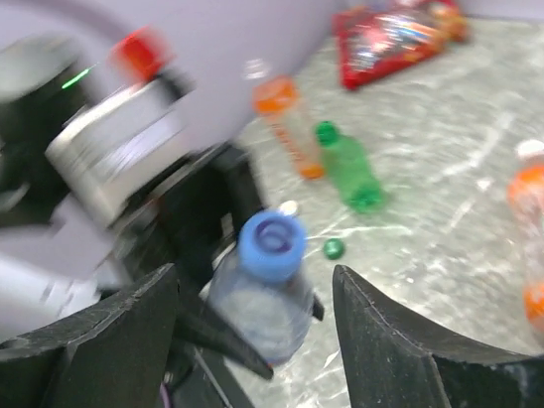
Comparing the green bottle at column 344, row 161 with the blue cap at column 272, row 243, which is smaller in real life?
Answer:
blue cap
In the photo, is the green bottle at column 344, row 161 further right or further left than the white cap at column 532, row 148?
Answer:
left
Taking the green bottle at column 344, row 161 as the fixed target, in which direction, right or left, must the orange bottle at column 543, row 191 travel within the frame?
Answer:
left
